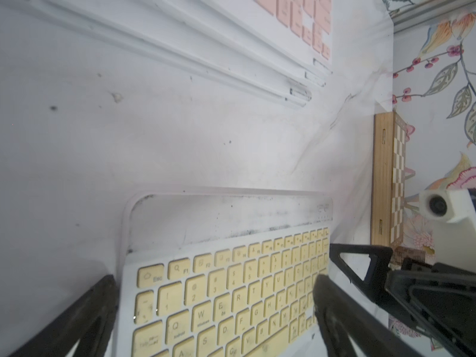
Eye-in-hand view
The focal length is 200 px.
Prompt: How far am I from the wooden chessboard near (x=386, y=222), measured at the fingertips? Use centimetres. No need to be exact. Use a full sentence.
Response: From the fingertips, the distance to the wooden chessboard near (x=386, y=222) comes to 41 cm.

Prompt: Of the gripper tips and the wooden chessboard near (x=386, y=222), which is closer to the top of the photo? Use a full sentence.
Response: The wooden chessboard near (x=386, y=222) is nearer the top of the photo than the gripper tips.

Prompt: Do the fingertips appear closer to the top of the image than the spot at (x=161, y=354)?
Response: Yes.

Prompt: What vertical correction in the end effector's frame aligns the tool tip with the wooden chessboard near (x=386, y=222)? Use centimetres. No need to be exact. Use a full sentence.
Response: The gripper's vertical error to the wooden chessboard near (x=386, y=222), expressed in its own frame, is 15 cm down.

